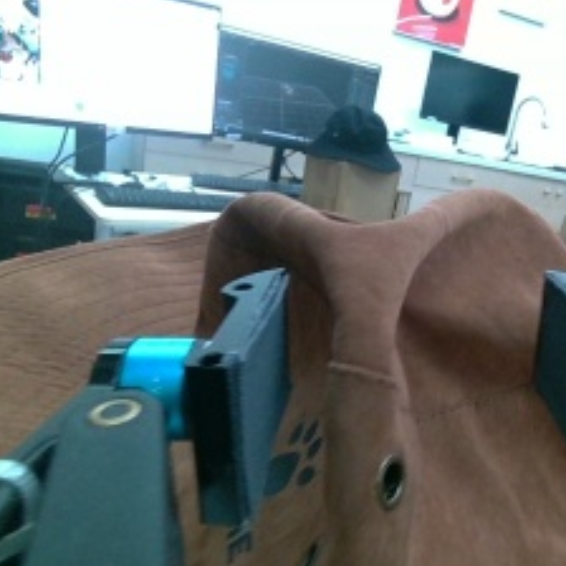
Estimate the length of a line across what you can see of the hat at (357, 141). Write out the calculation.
Actual span ≈ 14.2 cm
Edge pixels: (353, 159), (364, 110)
Apparent span = sqrt((364 - 353)^2 + (159 - 110)^2) = 50 px
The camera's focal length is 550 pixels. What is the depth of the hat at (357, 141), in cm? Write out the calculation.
Distance from the camera = focal length * actual span / apparent span = 550 * 14.2 / 50 = 156.2 cm
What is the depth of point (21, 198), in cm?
232.7
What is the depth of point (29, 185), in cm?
232.1
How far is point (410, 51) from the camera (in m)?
3.05
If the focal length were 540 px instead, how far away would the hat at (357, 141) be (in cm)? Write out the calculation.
Distance from the camera = focal length * actual span / apparent span = 540 * 14.2 / 50 = 153.4 cm
